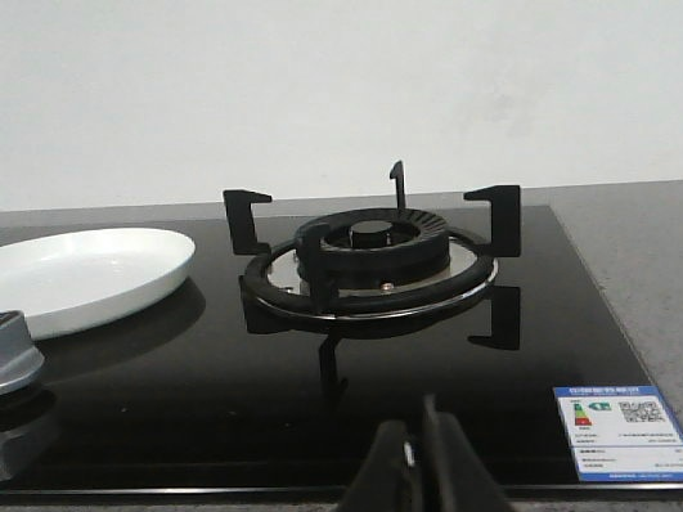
For the fingers to line up with the blue energy label seen at (x=627, y=430), the hand should shift 0.09 metres right.
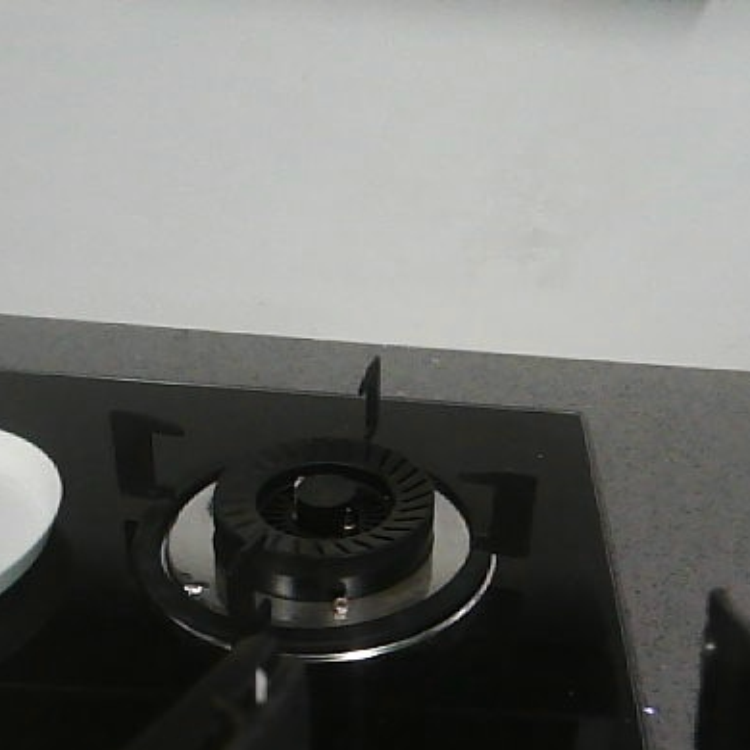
For the fingers to line up with the bare burner seen at (x=329, y=522), the hand should shift 0.08 metres left.
